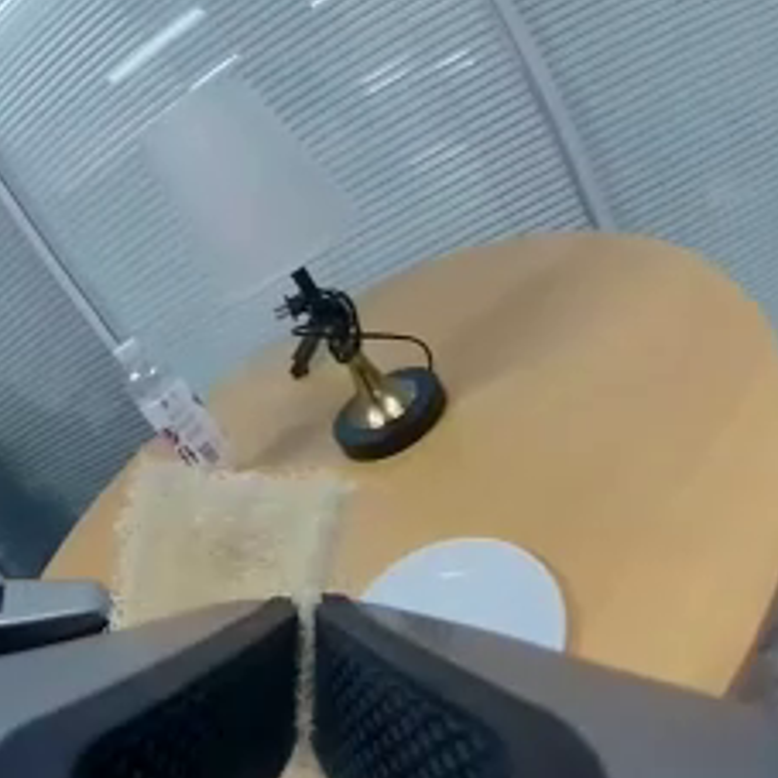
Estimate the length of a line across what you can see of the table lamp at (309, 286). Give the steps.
Actual size ≈ 38.0 cm
Endpoints: (196, 89), (400, 446)
Apparent size = √((400 - 196)² + (446 - 89)²) = 411 px
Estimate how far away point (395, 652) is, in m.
0.081
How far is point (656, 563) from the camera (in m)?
0.257
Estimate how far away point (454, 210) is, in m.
1.018
